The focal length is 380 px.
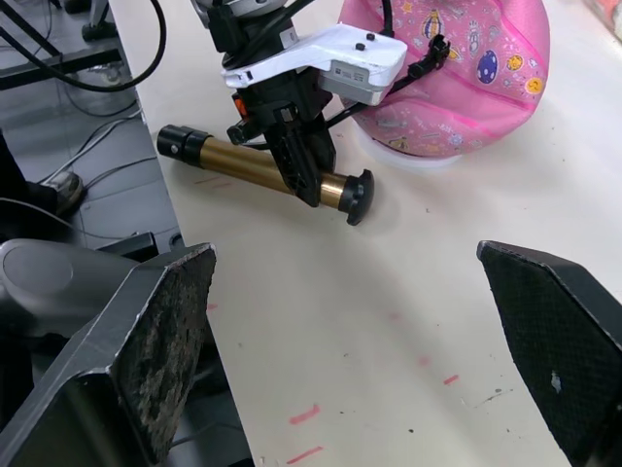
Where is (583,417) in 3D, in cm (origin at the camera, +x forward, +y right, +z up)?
(6.4, 4.7, -3.3)

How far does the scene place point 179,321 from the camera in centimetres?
7.7

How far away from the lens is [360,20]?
30.2cm

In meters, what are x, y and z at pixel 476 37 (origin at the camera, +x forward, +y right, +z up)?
(0.279, 0.123, 0.139)

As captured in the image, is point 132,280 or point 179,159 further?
point 179,159

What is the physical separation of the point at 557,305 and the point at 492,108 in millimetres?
253

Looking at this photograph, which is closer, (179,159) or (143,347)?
(143,347)

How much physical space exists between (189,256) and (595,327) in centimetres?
7.9

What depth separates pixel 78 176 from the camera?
3.966ft

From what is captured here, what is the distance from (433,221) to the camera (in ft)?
1.045

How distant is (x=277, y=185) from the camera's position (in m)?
0.314

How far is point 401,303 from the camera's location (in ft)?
0.907

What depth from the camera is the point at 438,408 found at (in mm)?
239

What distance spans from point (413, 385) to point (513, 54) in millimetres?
238

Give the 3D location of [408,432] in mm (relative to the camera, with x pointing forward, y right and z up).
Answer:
(232, 60, -127)

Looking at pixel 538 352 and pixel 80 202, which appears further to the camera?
pixel 80 202

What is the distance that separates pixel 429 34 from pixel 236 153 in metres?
0.180

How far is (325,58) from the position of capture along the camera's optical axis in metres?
0.220

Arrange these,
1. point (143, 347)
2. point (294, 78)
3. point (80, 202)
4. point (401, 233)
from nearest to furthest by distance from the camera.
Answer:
point (143, 347) → point (294, 78) → point (401, 233) → point (80, 202)

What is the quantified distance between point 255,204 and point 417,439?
0.208 meters

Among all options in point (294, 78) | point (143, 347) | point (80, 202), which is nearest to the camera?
point (143, 347)

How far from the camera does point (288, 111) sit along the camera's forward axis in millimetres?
248

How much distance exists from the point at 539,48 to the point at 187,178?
29.2 centimetres
